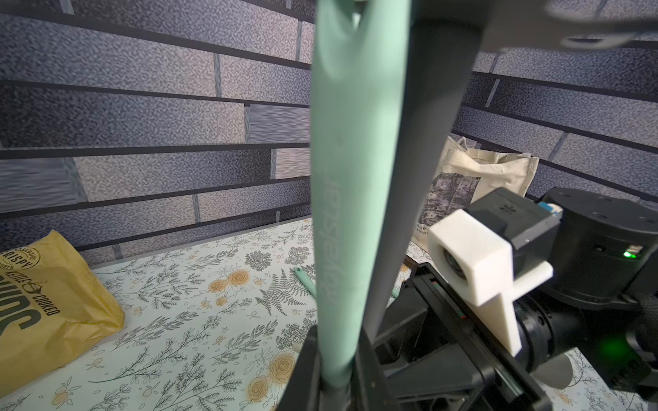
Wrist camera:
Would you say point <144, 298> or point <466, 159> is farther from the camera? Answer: Point <466, 159>.
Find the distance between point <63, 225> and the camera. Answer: 0.409 m.
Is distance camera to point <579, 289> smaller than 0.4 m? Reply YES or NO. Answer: YES.
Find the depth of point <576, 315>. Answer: 0.167 m.
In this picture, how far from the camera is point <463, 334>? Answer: 0.139 m.
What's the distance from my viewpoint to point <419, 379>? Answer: 0.125 m.
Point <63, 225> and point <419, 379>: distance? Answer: 0.599 m.
